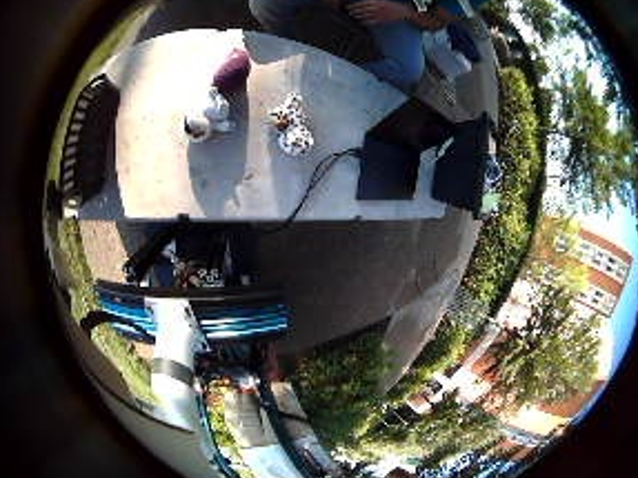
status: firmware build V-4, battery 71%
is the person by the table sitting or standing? sitting
I want to know how far the point at column 196, row 207 is from the camera. Use centimetres. No need to be exact. 42
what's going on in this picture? a fisheye view of an outdoor table with a few small items and dark electronics on it, someone in jeans sitting beside it, and bushes, trees and a brick building around.
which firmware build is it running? build V-4
Which is closest to the camera between the worktop at column 252, row 178 and the point at column 323, row 365? worktop at column 252, row 178
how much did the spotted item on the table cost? can't tell from the photo
